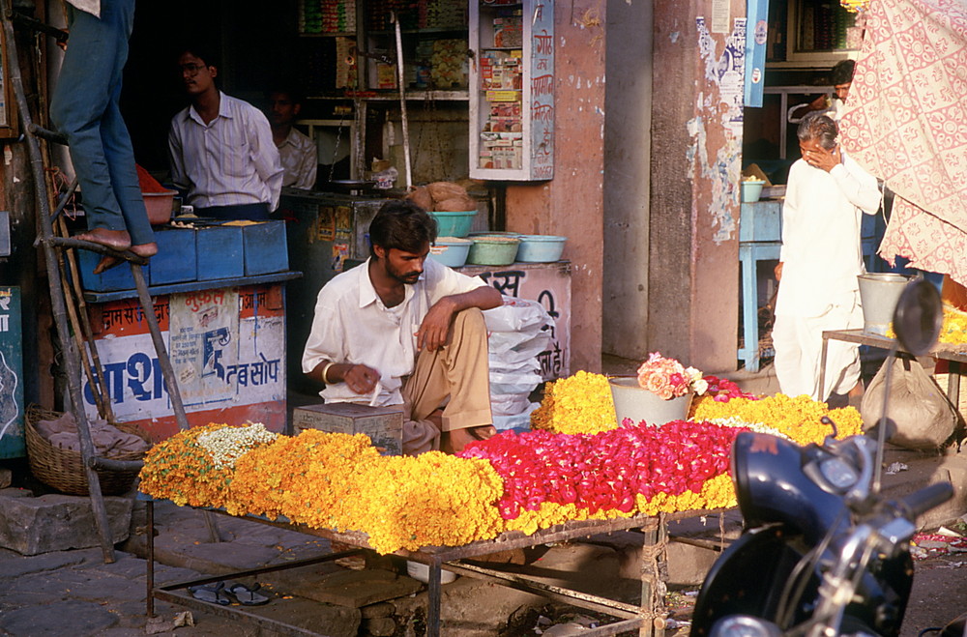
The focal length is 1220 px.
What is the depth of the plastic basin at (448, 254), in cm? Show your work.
Edge pixels: (430, 252), (469, 252)
Actual span ≈ 23.4 cm
Apparent span = 469 − 430 = 39 px
Distance = focal length × actual span ÷ apparent span = 1220 × 23.4 ÷ 39 = 732.0 cm
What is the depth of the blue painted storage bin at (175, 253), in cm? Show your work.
Edge pixels: (172, 228), (172, 283)
Actual span ≈ 28.1 cm
Apparent span = 283 − 228 = 55 px
Distance = focal length × actual span ÷ apparent span = 1220 × 28.1 ÷ 55 = 623.3 cm
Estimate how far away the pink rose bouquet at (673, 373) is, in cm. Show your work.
Edge pixels: (640, 366), (703, 394)
Actual span ≈ 27.9 cm
Apparent span = √((703 − 640)² + (394 − 366)²) = 69 px
Distance = focal length × actual span ÷ apparent span = 1220 × 27.9 ÷ 69 = 493.3 cm
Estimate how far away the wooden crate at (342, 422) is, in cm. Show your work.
Edge pixels: (291, 422), (403, 432)
Actual span ≈ 39.8 cm
Apparent span = √((403 − 291)² + (432 − 422)²) = 112 px
Distance = focal length × actual span ÷ apparent span = 1220 × 39.8 ÷ 112 = 433.5 cm
